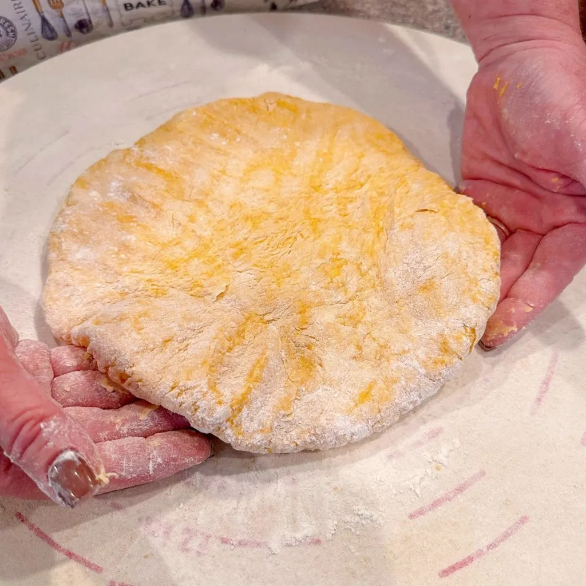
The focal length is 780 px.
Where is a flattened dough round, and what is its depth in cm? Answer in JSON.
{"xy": [272, 273], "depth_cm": 38.5}
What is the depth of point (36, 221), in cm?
43.7
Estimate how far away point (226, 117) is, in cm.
43.0
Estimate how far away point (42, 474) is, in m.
0.30
